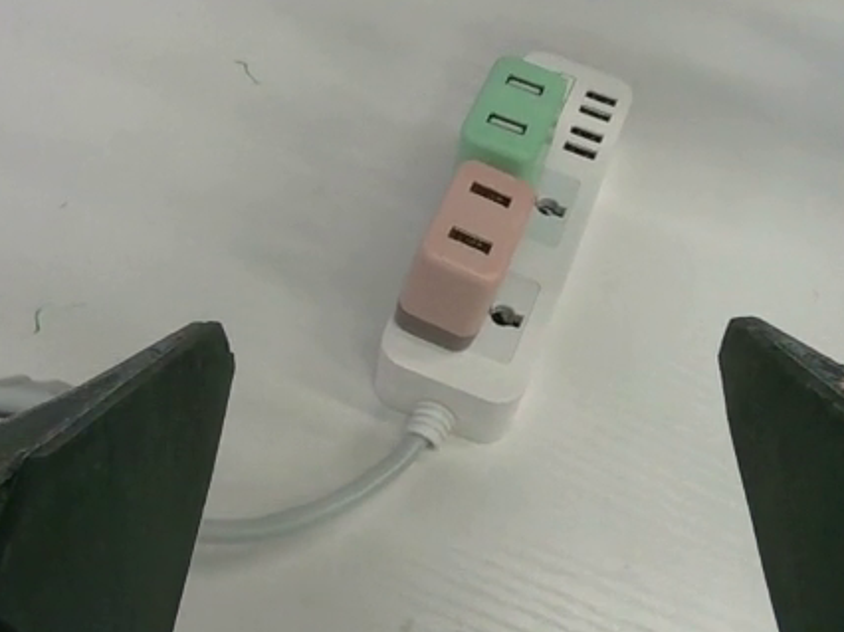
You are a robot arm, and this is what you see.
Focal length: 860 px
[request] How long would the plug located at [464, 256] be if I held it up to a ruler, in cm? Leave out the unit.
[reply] 5.5
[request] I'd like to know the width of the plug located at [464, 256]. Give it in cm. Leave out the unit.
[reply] 2.5
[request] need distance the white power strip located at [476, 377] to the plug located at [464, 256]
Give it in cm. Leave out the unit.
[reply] 4.8
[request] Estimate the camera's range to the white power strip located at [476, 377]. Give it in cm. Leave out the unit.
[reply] 26.6
